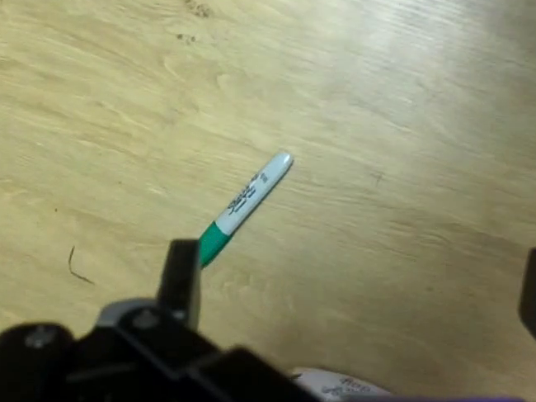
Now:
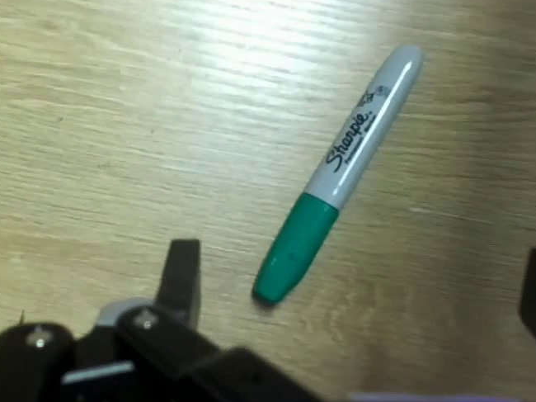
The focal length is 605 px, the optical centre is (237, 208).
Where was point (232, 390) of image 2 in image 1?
on the gripper
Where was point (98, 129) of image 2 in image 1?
[117, 164]
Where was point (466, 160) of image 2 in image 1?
[313, 220]
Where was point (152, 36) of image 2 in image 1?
[150, 119]
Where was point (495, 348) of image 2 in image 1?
[311, 324]
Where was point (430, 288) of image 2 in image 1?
[280, 284]
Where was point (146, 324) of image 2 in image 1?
on the gripper
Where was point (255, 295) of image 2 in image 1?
hidden
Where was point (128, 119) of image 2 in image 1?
[133, 161]
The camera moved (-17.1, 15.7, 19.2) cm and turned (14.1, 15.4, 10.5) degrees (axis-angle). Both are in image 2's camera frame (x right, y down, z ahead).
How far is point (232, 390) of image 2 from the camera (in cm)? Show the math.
Same point in image 1: it moves with the camera, so can't triangulate
Estimated depth ~ 8.9 cm
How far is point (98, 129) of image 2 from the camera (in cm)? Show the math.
Same point in image 1: (117, 164)
Lens distortion: small
Corrected for the turn = (117, 164) rotated by (-14.1, -15.4, -10.5) degrees = (-62, 359)
Disparity in y = 359 - 129 = 230 px
Pixels from centre = 359 - 208 = 151 px
Depth = (focal length * move down - pixels from centre * move ahead) / disparity = (605 * 15.7 - 151 * 19.2) / 230 = (9498.5 - 2899.2) / 230 = 6599.3 / 230 = 28.7 cm
